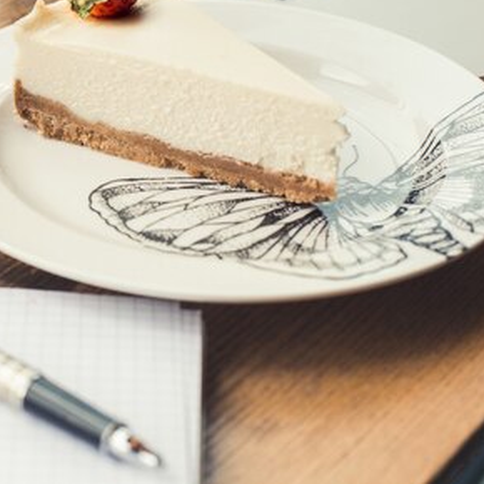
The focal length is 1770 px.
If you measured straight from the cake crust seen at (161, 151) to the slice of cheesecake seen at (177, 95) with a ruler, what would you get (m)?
0.022
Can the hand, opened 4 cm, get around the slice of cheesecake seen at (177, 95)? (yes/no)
no
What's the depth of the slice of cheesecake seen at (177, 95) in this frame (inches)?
25.5
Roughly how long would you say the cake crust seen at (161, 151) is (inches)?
4.8
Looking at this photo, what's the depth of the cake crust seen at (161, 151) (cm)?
65.4
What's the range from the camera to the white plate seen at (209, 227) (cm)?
59.6
